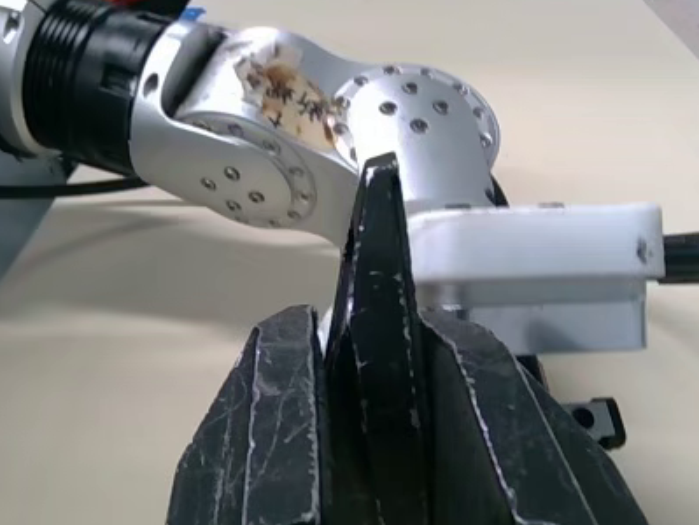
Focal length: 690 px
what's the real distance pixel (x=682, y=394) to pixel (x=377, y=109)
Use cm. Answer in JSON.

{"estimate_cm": 15.2}

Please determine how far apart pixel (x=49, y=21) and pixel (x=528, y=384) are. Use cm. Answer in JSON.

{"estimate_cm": 22.4}

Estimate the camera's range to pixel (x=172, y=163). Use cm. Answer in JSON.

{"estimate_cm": 23.9}

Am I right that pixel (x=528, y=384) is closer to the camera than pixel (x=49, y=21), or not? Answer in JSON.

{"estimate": true}

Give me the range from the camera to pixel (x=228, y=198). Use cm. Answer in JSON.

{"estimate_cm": 24.6}

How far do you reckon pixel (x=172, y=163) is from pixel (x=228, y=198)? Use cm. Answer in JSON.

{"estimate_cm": 2.3}

